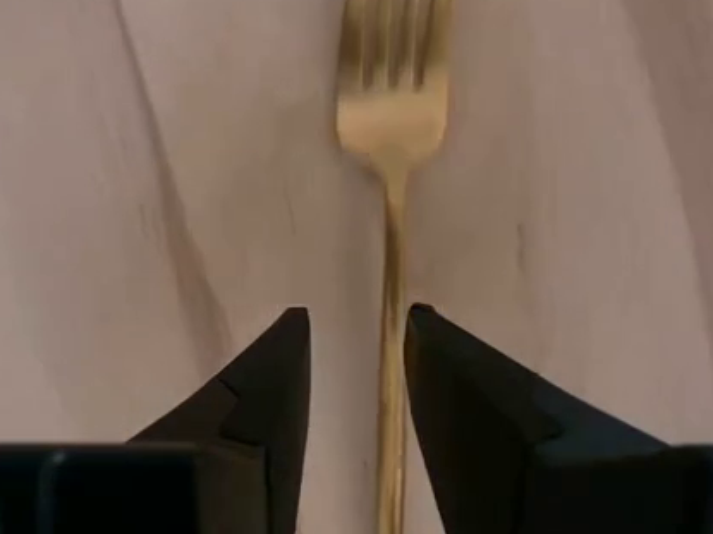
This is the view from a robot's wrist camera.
- The gold fork: lateral and vertical shift needed to align the TCP?
Options: 9 mm right, then 47 mm up | 9 mm right, then 47 mm down
- 9 mm right, then 47 mm up
- Forward distance along the approach axis, fingertips to the gold fork?
Options: 73 mm | 42 mm | 24 mm
- 42 mm
